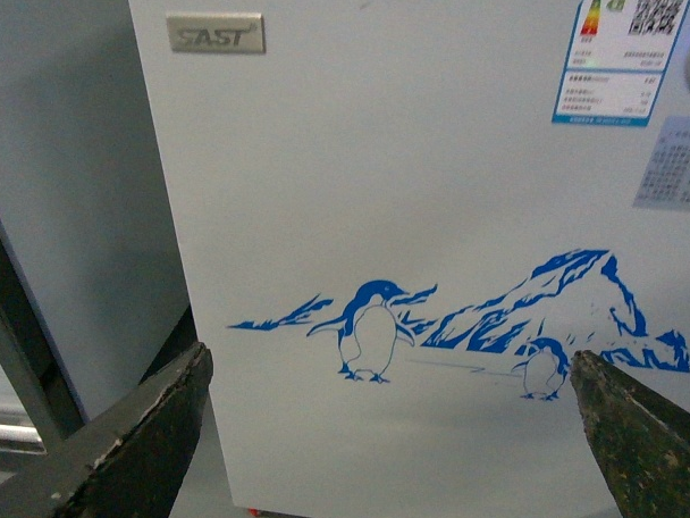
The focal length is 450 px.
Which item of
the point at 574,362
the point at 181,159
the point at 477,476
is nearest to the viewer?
the point at 574,362

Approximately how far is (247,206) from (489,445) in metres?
0.36

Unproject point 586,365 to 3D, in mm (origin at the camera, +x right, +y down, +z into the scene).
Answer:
(51, 23, 95)

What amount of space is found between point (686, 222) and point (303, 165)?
11.72 inches

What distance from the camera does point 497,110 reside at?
32.2 centimetres

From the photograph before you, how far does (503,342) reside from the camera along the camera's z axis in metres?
0.42

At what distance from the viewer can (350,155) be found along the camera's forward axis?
35.4 centimetres

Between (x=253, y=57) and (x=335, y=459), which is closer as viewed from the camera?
(x=253, y=57)

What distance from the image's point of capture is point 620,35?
28.6 centimetres

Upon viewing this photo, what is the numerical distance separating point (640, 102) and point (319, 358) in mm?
348

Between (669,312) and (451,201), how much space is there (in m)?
0.21

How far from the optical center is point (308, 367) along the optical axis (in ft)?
1.56

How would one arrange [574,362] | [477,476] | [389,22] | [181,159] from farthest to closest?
[477,476] → [181,159] → [389,22] → [574,362]

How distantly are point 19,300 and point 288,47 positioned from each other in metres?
0.46

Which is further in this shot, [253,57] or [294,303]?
[294,303]

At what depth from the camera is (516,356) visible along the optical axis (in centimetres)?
42.4

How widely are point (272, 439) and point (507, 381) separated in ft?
0.94

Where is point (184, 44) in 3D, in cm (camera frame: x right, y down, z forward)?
(-11.6, -15.4, 32.9)

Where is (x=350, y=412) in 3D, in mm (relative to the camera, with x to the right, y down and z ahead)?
(6, 171, 500)

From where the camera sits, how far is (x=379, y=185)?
361 mm

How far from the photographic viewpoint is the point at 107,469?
64 millimetres

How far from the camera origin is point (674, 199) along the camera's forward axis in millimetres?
332

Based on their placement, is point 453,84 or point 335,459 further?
point 335,459
